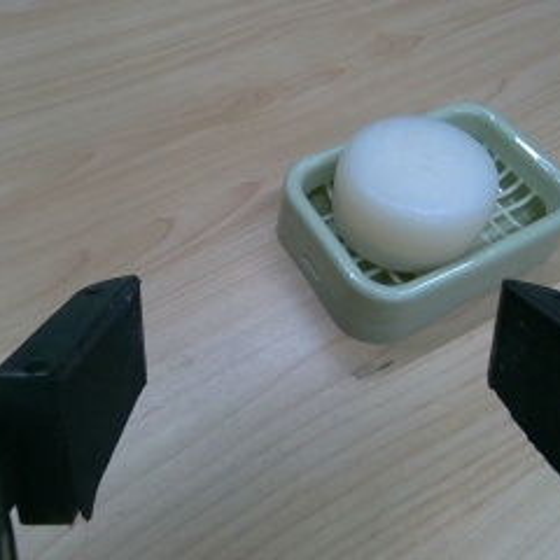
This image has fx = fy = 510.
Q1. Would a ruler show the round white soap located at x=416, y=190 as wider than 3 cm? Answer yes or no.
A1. Yes

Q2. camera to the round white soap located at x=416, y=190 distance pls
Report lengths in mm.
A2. About 195 mm

